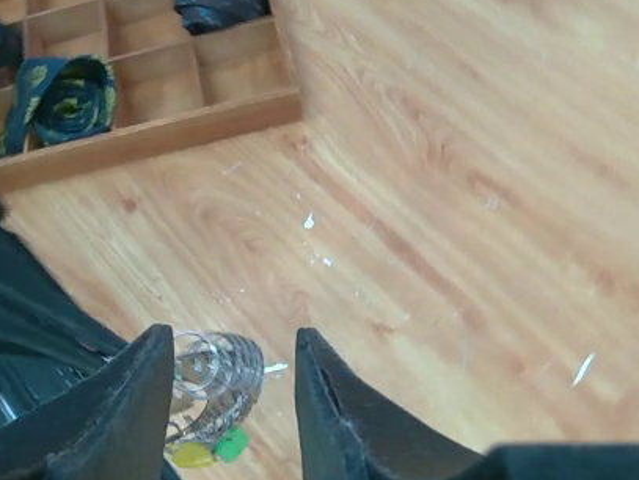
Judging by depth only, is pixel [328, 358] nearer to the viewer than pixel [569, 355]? yes
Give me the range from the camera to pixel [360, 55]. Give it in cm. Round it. 62 cm
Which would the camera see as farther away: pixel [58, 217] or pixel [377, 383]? pixel [58, 217]
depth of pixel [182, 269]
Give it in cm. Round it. 55 cm
